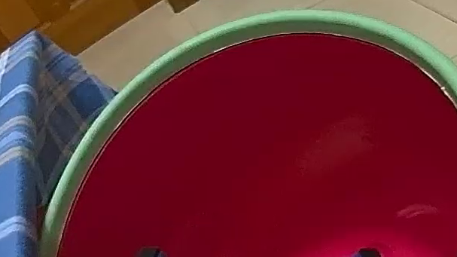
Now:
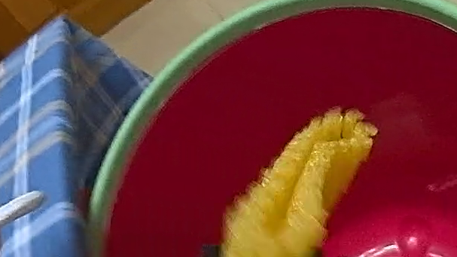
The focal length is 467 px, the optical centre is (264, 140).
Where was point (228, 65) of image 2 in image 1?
[185, 88]
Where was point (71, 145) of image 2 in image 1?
[29, 161]
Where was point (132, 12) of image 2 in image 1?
[114, 28]
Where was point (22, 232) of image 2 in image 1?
out of view
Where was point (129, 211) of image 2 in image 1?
[83, 228]
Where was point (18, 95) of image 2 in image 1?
out of view
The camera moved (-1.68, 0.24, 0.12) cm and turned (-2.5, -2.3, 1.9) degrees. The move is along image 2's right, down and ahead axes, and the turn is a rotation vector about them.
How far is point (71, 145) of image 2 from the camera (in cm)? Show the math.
Same point in image 1: (29, 161)
Lens distortion: too large to triangulate
Depth by eye ~ 26.7 cm
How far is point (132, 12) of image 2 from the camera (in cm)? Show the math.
Same point in image 1: (114, 28)
Lens distortion: too large to triangulate
Depth by eye ~ 179.4 cm
